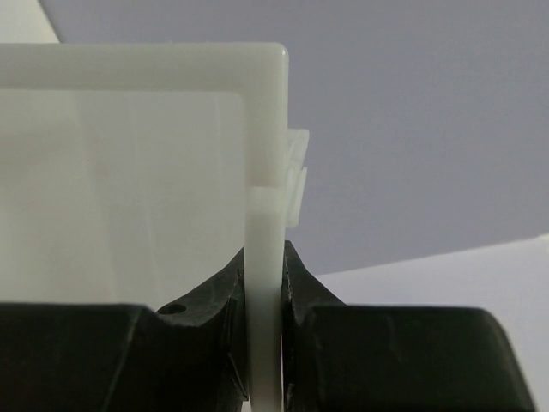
(1) Find the distance between the spot at column 357, row 24 and the camera. Give it in millimetres. Number only.
Solution: 428
(2) Which is farther out, the spot at column 307, row 42 or the spot at column 366, row 293?
Solution: spot at column 366, row 293
(3) Depth to the spot at column 529, row 192, please. Give it in millimetres. Number only.
Solution: 644
(4) Tell me how far into the scene the spot at column 356, row 172 sits, measured from the camera. Give it in millimetres. Number only.
Solution: 598
(5) camera to the spot at column 413, row 208 distance pls
Give it in millimetres. Number only.
Solution: 670
(6) Please estimate how far the spot at column 357, row 24 lies from the spot at column 413, row 208. Give it in millimetres. Number only.
Solution: 377
(7) What is the depth value of the spot at column 81, row 297? Give it in millimetres. Number only.
Solution: 195
(8) I'd like to know the distance between the spot at column 356, row 172 and the spot at column 366, row 293. Give it in millimetres. Number only.
Solution: 315
